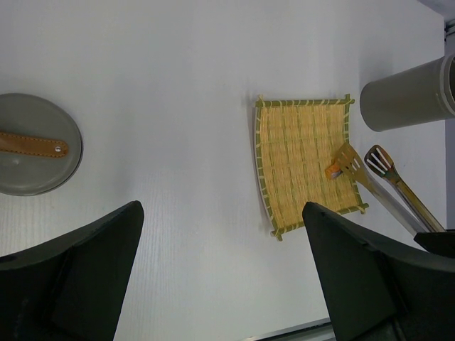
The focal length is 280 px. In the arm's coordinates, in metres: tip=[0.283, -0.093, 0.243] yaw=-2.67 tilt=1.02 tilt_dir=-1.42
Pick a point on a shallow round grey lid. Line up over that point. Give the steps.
Shallow round grey lid: pixel (29, 115)
Going straight down, the gripper lands at: (142, 199)
Offset right in the picture ≈ -0.124 m
Offset up in the picture ≈ 0.090 m
Picture right, in the arm's axes = (cos(yaw), sin(yaw)) = (cos(-2.67), sin(-2.67)) = (-0.891, -0.454)
Picture up, in the arm's axes = (-sin(yaw), cos(yaw)) = (0.454, -0.891)
Move = offset right · picture right + offset up · picture up = -0.124 · (-0.891, -0.454) + 0.090 · (0.454, -0.891) = (0.151, -0.024) m
Goal = tip + move = (0.283, -0.093) + (0.151, -0.024) = (0.434, -0.117) m
Distance to move = √(0.151² + (-0.024)²) = 0.153 m
Lined up already (within 0.02 m)? 0.153 ≥ 0.02, so no
